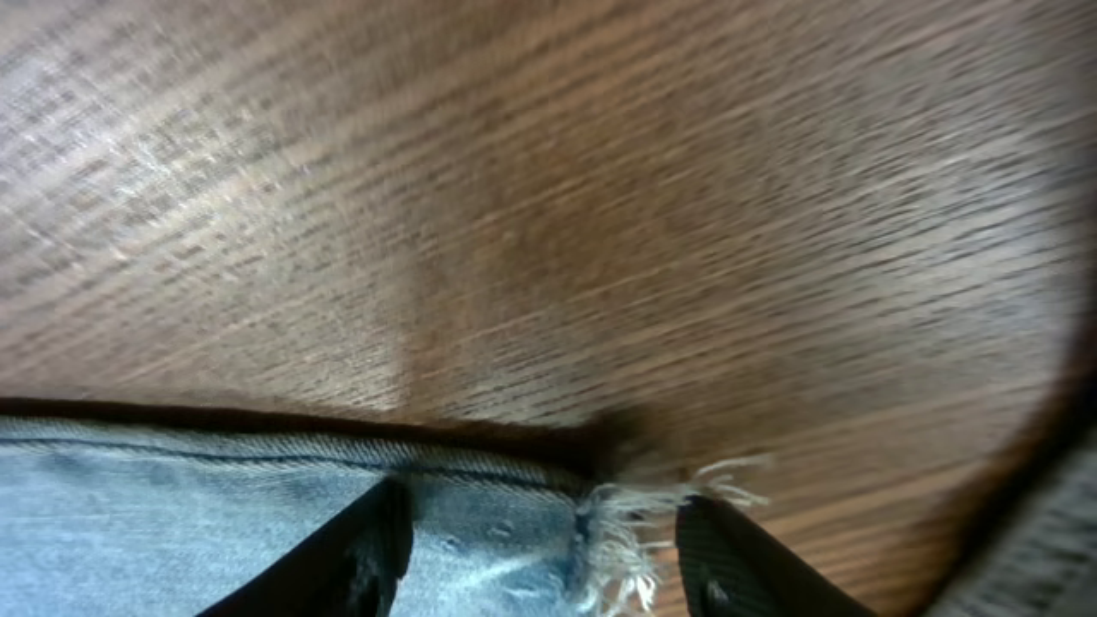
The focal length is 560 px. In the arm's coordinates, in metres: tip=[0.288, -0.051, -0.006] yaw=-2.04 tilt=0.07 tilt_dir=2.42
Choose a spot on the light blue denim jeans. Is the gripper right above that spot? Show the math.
Light blue denim jeans: at (155, 513)
Going straight down, the gripper lands at: (542, 504)
Offset right in the picture ~ -0.075 m
Offset up in the picture ~ -0.009 m
Picture right, in the arm's axes = (cos(yaw), sin(yaw)) = (cos(-2.04), sin(-2.04)) = (-0.452, -0.892)
Picture up, in the arm's axes = (-sin(yaw), cos(yaw)) = (0.892, -0.452)
Move = offset right * picture right + offset up * picture up = -0.075 * (-0.452, -0.892) + (-0.009) * (0.892, -0.452) = (0.026, 0.071) m
Goal = tip + move = (0.288, -0.051) + (0.026, 0.071) = (0.314, 0.020) m
Length of the move = sqrt(0.026**2 + 0.071**2) = 0.076 m
Lined up (within 0.02 m)? 0.076 >= 0.02, so no
